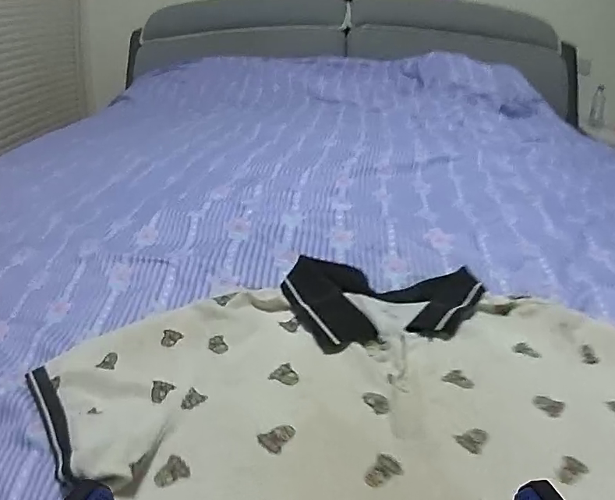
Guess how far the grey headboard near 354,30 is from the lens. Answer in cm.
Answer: 181.9 centimetres
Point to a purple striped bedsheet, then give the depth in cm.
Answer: 346,178, 64.3 centimetres
